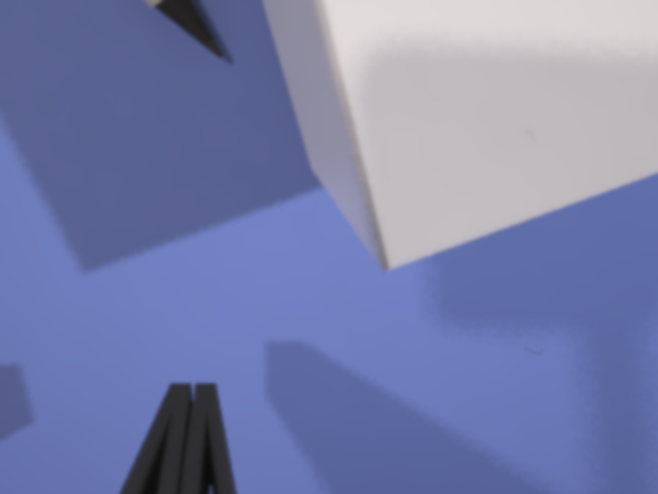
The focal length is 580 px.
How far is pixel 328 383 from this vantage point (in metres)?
0.147

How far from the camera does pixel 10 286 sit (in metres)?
0.111

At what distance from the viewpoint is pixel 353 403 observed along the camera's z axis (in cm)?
15.2

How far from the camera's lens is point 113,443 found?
0.138 m

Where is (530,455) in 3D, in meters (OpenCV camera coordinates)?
(0.055, 0.058, 0.180)

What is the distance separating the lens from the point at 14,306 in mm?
114

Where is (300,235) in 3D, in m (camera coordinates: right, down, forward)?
(-0.007, -0.003, 0.124)

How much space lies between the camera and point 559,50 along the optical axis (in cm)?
7.4

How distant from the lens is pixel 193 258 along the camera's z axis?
0.120 meters

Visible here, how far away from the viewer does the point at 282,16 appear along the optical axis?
0.281 feet

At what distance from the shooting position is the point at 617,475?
0.195 meters

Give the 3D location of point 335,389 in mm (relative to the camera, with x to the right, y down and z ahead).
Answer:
(1, 35, 149)
